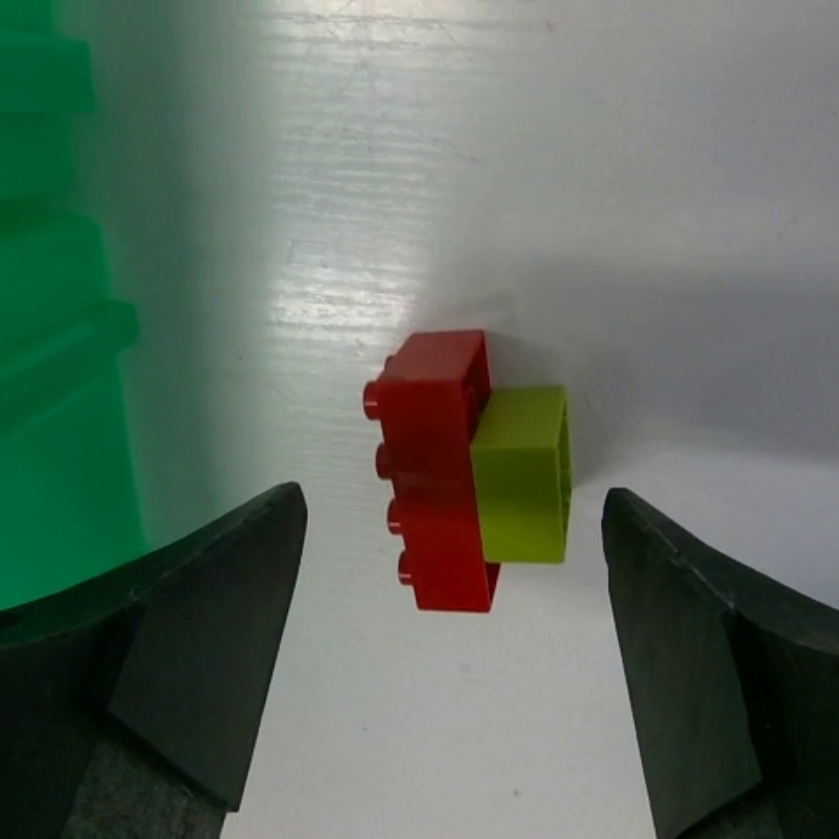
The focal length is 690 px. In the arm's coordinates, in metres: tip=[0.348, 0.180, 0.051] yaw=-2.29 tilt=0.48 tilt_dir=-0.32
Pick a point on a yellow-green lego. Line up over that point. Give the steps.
Yellow-green lego: at (521, 441)
Where the gripper would land: (458, 484)
Gap right in the picture: about 0.014 m
Gap up in the picture: about 0.011 m
Picture right, in the arm's axes = (cos(yaw), sin(yaw)) = (cos(-2.29), sin(-2.29)) = (-0.659, -0.752)
Picture up, in the arm's axes = (-sin(yaw), cos(yaw)) = (0.752, -0.659)
Move = gap right * picture right + gap up * picture up = 0.014 * (-0.659, -0.752) + 0.011 * (0.752, -0.659) = (-0.001, -0.018) m
New position = tip + move = (0.348, 0.180) + (-0.001, -0.018) = (0.347, 0.162) m
Length of the move = sqrt((-0.001)^2 + (-0.018)^2) = 0.018 m
Lined up to begin with (within 0.02 m)? 0.018 < 0.02, so yes
